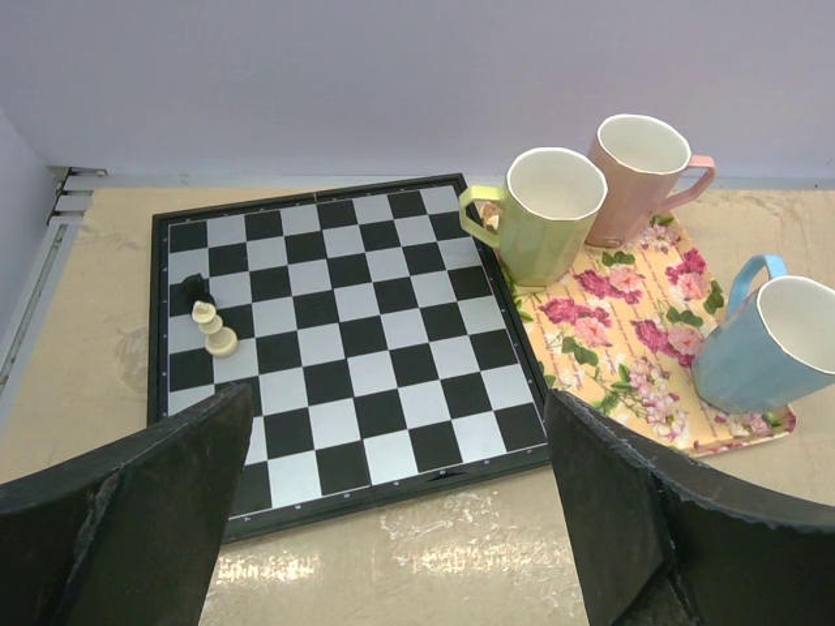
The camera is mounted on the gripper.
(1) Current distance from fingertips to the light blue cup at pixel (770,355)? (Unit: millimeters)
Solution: 327 millimeters away.
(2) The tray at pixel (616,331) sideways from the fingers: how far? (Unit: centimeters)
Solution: That's 18.8 centimeters right.
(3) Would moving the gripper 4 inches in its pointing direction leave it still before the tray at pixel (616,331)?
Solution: yes
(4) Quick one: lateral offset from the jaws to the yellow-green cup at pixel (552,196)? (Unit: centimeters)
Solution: 12.2 centimeters right, more or less.
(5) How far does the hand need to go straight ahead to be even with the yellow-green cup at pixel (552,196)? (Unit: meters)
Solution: About 0.296 meters.
